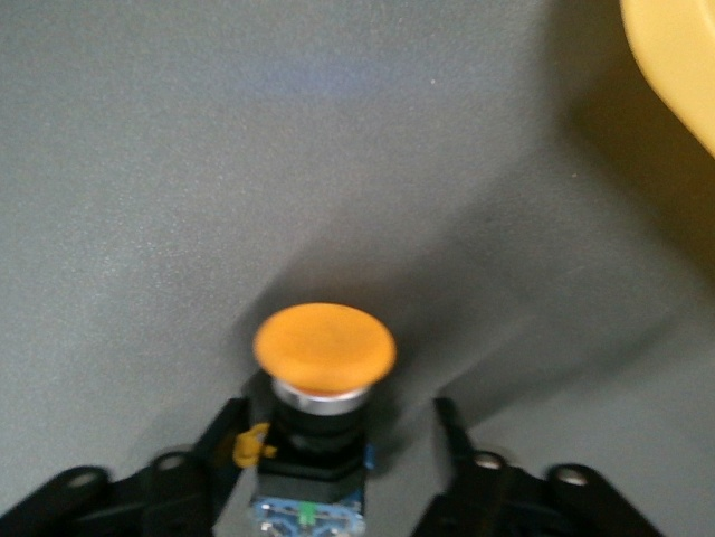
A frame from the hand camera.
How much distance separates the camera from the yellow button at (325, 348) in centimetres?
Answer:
approx. 11.7 cm
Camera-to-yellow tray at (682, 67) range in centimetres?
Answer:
approx. 8.6 cm
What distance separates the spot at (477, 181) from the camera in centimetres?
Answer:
approx. 12.7 cm
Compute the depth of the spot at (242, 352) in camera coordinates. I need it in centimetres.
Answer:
approx. 14.7 cm
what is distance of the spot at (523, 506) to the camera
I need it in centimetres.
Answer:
approx. 10.1 cm
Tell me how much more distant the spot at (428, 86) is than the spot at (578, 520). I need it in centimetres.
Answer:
approx. 2.9 cm
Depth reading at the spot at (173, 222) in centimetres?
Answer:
approx. 13.2 cm
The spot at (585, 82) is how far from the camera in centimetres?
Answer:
approx. 11.6 cm
